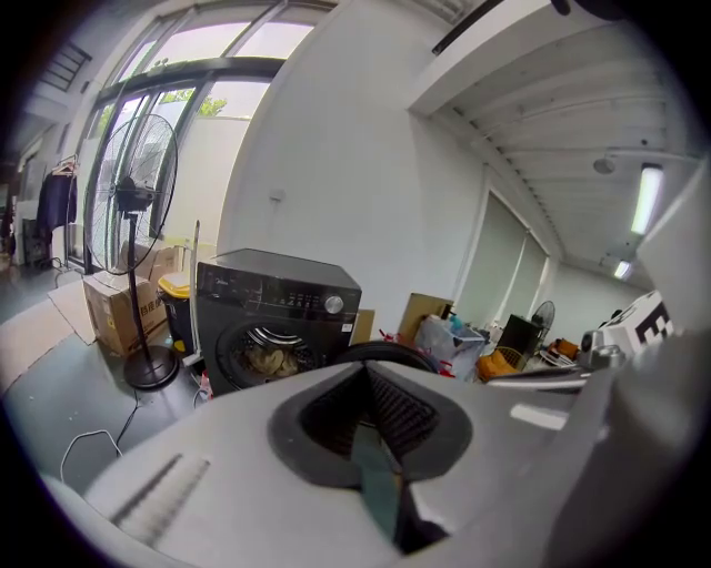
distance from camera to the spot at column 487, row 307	93 in
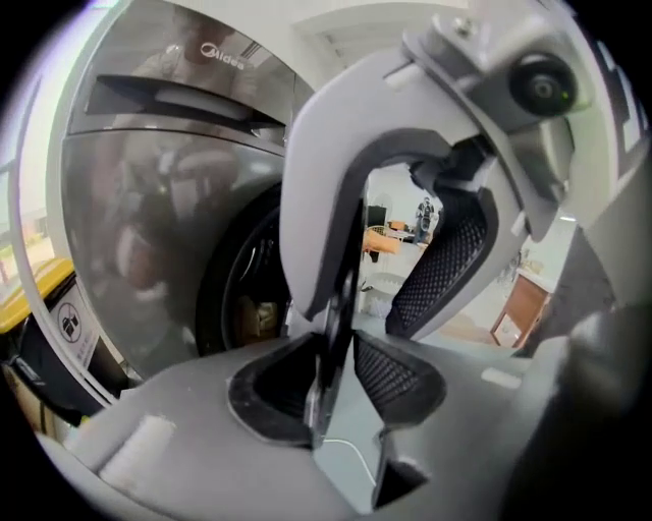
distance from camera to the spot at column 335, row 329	3 in
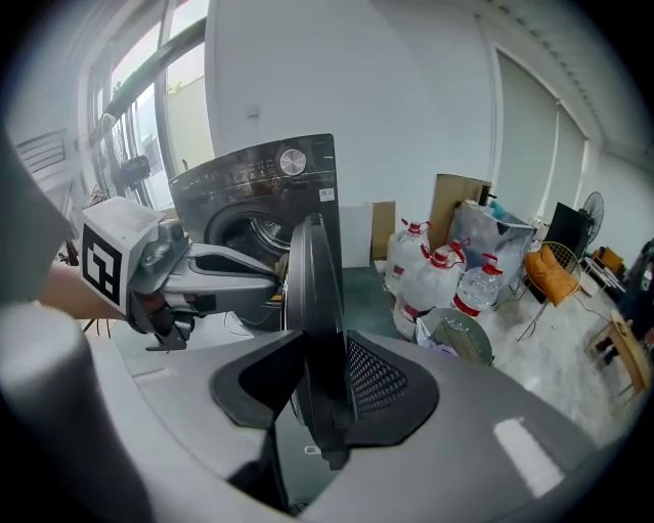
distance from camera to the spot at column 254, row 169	14 in
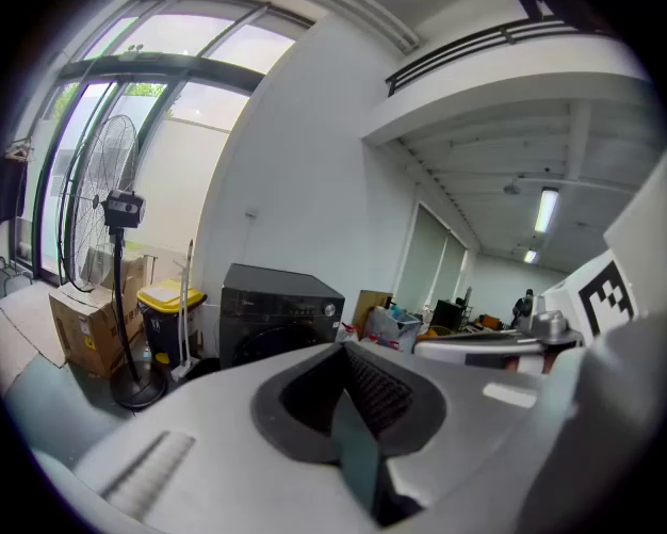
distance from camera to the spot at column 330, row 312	31 in
